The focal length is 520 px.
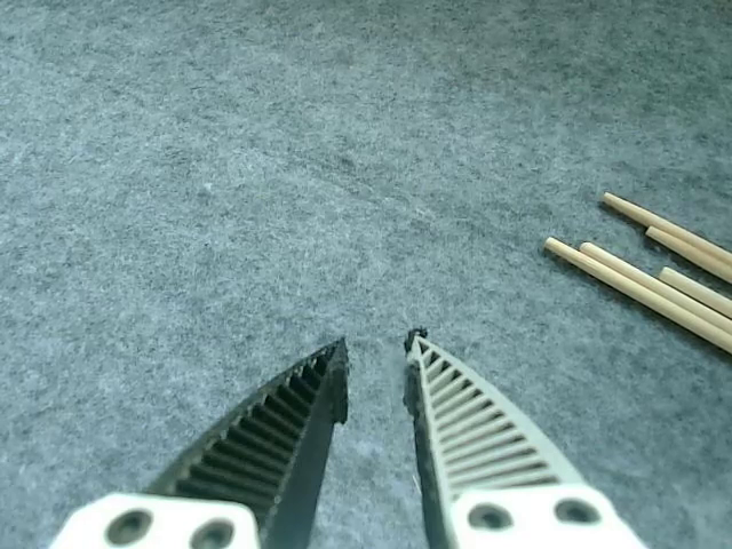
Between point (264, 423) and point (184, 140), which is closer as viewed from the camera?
point (264, 423)

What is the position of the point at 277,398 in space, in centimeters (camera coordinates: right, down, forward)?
(-1.9, 2.6, 11.0)

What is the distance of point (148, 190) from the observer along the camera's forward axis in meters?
0.219

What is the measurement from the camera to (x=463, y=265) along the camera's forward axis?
19.9cm

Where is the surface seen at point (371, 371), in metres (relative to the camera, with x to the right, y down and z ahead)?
(0.002, 0.034, 0.179)

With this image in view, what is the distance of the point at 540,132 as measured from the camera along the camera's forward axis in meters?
0.231

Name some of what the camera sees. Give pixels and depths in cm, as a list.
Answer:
- loose chopsticks [641, 276]: 19.0 cm

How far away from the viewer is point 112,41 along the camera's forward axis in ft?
0.870

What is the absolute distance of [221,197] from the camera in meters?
0.217

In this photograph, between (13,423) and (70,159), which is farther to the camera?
(70,159)

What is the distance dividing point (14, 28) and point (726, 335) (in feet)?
1.179

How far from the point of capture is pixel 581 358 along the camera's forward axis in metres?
0.180

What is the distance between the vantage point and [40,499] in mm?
162

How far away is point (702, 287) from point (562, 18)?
0.527 feet

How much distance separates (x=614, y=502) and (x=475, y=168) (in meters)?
0.135

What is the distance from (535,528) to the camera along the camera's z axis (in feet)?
0.222

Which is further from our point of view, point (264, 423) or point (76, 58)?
point (76, 58)

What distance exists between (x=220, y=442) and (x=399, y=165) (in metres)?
0.156
